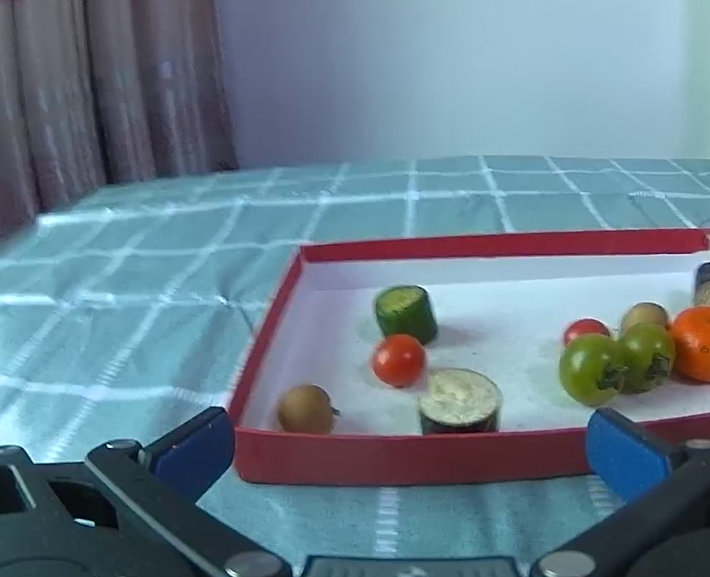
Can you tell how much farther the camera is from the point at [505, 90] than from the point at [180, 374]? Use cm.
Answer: roughly 79.3 cm
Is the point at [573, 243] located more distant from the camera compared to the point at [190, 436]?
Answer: yes
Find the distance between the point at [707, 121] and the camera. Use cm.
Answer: roughly 93.6 cm
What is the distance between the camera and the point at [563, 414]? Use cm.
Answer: roughly 24.0 cm
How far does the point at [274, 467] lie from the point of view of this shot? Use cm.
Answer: roughly 21.6 cm
